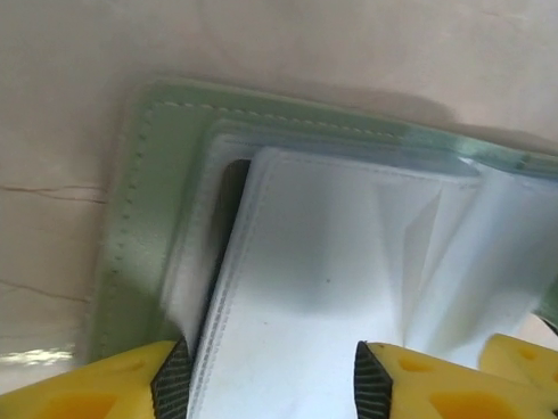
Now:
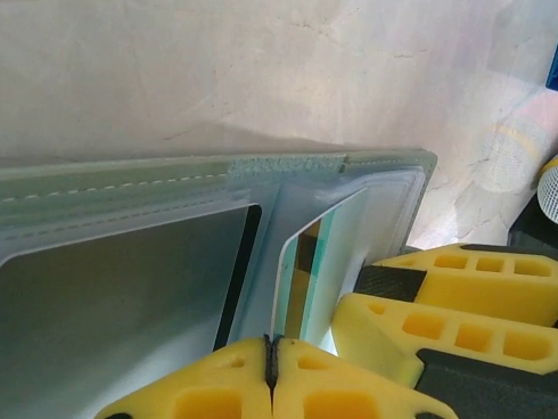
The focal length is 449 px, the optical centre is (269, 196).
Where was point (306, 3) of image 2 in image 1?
out of view
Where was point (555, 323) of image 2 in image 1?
out of view
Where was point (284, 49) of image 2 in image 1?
[470, 36]
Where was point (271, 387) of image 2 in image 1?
on the gripper
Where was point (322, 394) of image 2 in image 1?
moved
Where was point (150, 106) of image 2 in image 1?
[348, 75]
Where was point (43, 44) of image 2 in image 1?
[279, 13]
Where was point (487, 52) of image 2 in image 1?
out of view
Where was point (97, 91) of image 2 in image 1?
[310, 56]
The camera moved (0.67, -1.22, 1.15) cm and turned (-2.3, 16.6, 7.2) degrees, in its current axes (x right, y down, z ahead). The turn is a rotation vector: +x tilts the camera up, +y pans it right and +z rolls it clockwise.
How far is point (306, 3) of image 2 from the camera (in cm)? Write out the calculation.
In image 1: out of view, so can't triangulate
Depth by eye ≈ 8.9 cm
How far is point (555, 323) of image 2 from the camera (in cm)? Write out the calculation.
In image 1: out of view, so can't triangulate
Depth by eye ≈ 12.8 cm
